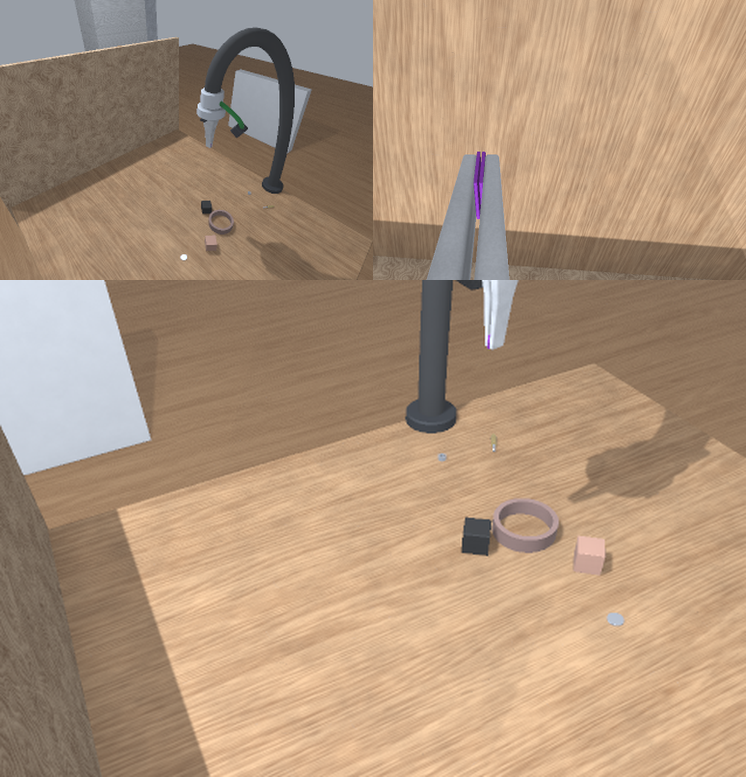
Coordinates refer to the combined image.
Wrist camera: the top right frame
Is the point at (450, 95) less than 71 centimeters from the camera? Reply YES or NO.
YES

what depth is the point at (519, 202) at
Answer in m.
approximately 0.597 meters

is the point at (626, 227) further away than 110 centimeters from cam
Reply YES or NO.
NO

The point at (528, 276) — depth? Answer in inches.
approximately 27.3 inches

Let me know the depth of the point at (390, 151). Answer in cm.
approximately 50.9 centimeters

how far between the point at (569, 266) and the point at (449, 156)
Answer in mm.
approximately 341 millimeters

